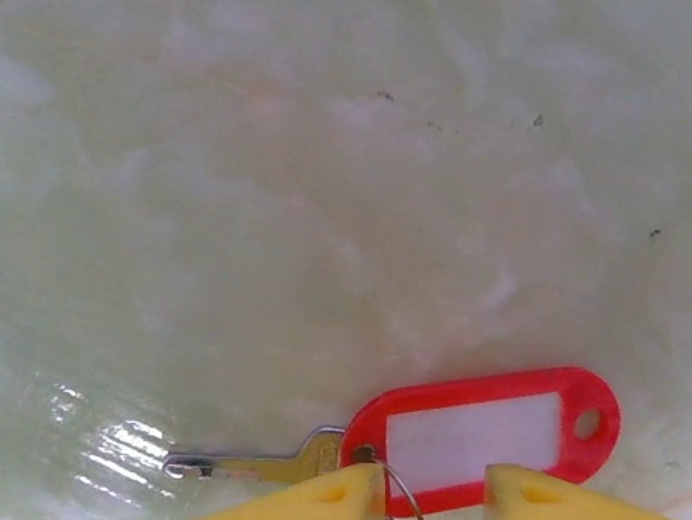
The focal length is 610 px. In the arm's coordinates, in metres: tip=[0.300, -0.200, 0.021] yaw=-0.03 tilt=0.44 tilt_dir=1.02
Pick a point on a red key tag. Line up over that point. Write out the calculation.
Red key tag: at (438, 434)
Going straight down, the gripper lands at: (425, 440)
Error right in the image: about 0.002 m
Error up in the image: about 0.001 m
Image right, in the arm's axes = (cos(yaw), sin(yaw)) = (cos(-0.03), sin(-0.03)) = (1.000, -0.030)
Image up, in the arm's axes = (-sin(yaw), cos(yaw)) = (0.030, 1.000)
Move = error right * image right + error up * image up = 0.002 * (1.000, -0.030) + 0.001 * (0.030, 1.000) = (0.002, 0.001) m
New position = tip + move = (0.300, -0.200) + (0.002, 0.001) = (0.302, -0.199) m
Distance to move = sqrt(0.002^2 + 0.001^2) = 0.002 m
Already lined up (within 0.02 m)? 0.002 < 0.02, so yes
